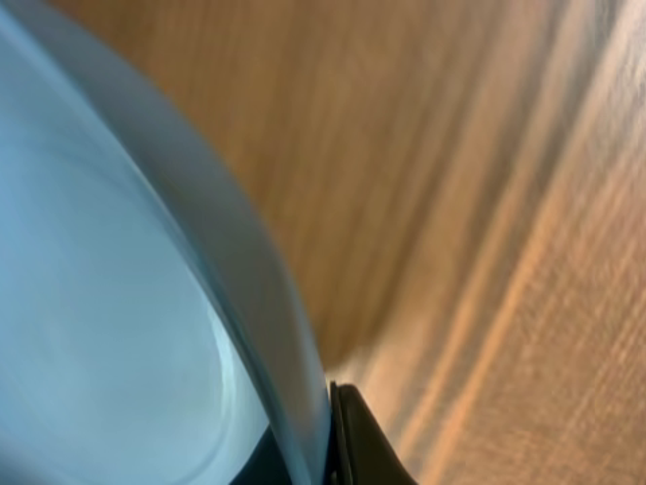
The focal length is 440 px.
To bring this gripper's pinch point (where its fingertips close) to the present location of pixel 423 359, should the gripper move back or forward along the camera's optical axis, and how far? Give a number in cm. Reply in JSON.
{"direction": "forward", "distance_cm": 7.0}

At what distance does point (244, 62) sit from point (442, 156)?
7.7 cm

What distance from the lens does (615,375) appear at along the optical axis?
0.15m

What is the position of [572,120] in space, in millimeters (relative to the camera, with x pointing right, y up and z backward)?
(81, 40, -139)

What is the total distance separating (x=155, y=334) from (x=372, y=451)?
85 millimetres

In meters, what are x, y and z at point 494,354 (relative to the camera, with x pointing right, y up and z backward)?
(0.064, -0.042, -0.160)

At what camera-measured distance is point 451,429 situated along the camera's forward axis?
0.17 m

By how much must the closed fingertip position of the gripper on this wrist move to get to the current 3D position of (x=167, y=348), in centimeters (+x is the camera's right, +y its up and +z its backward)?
(-4.7, 0.4, -3.2)

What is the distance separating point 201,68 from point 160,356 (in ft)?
0.33

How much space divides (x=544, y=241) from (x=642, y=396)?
68 mm

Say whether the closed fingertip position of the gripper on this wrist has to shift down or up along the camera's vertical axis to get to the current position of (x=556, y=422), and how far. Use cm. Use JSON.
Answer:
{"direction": "down", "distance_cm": 3.3}

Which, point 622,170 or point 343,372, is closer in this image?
point 622,170

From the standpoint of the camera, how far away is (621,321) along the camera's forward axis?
149 mm

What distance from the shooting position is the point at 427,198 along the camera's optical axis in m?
0.15

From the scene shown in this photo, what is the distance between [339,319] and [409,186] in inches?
2.23

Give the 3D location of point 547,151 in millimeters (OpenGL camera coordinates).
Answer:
(75, 30, -143)

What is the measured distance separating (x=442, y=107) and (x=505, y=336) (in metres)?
0.09

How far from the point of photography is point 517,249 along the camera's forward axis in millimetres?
151

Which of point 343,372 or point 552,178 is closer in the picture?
point 552,178

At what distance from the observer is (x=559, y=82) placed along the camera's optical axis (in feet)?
0.45

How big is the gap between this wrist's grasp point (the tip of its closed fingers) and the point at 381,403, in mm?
85

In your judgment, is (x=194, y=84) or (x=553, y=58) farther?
(x=194, y=84)

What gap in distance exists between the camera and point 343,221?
6.28 inches

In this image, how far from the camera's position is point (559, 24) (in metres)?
0.14

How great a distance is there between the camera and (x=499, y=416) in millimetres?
164
